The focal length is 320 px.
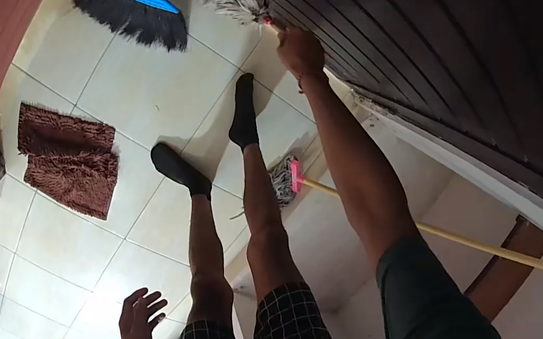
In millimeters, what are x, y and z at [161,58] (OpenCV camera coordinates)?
(-341, -340, 906)

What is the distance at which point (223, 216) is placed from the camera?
49.88 inches

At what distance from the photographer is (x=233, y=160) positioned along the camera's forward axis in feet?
3.757

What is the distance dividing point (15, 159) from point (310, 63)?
3.496 ft

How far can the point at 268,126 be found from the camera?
1.530 meters

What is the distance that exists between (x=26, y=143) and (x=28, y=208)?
12.23 inches

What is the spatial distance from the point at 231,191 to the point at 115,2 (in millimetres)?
789

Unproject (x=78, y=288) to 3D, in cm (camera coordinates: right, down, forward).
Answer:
(-90.9, 62.6, 126.9)

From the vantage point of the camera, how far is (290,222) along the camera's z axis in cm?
127.3

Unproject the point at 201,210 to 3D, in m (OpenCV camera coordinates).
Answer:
(-0.220, 0.133, 0.999)

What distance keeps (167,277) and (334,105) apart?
119.0cm

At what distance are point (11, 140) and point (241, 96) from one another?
0.841 metres

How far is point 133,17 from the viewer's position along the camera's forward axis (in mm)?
800

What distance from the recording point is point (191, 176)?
1106 millimetres

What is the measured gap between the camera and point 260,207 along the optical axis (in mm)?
828

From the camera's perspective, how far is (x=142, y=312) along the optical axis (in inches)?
18.41

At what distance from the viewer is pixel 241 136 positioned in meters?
1.048
